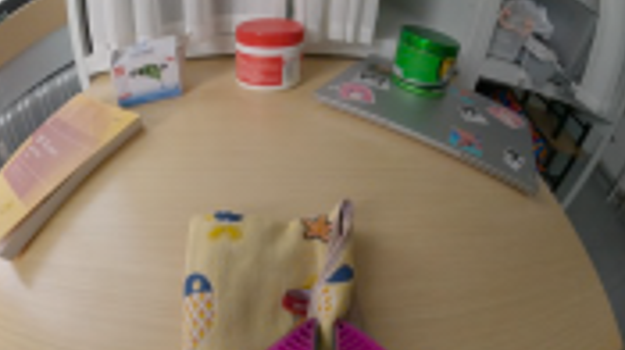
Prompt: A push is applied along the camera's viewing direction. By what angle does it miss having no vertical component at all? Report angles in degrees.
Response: 42°.

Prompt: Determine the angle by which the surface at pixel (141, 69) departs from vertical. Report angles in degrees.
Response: 12°.

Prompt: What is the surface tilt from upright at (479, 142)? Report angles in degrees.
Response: 89°.

